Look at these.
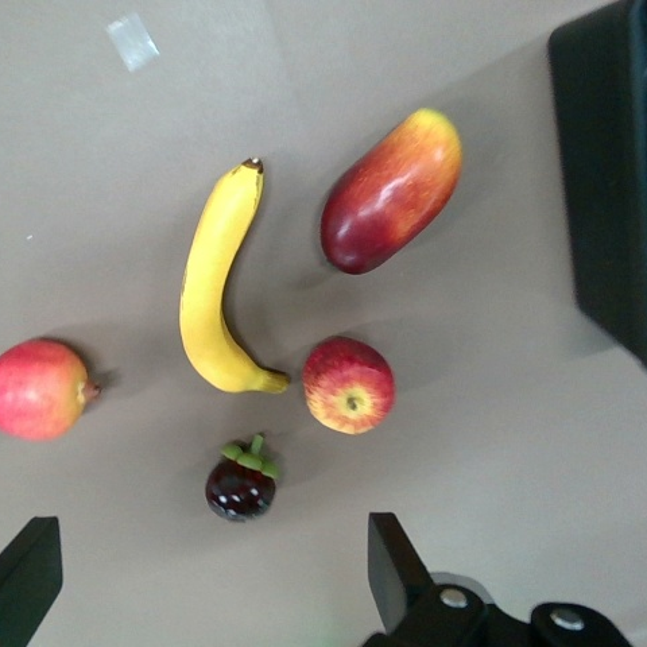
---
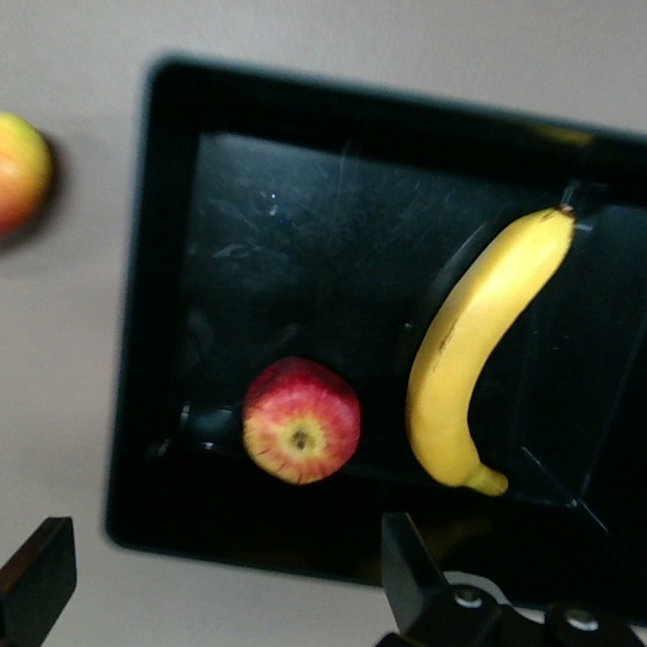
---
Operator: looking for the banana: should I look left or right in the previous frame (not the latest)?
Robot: left
